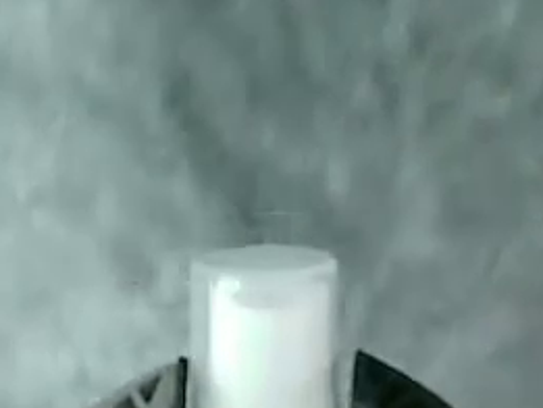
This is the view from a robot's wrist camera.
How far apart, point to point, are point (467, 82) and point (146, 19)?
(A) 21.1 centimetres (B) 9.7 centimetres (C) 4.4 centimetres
(C) 4.4 centimetres
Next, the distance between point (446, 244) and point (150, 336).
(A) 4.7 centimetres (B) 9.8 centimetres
(A) 4.7 centimetres
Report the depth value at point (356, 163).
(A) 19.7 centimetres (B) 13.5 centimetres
(B) 13.5 centimetres
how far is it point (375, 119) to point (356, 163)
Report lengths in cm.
0.7 centimetres
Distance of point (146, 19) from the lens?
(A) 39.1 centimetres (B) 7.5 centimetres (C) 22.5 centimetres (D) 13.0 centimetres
(D) 13.0 centimetres
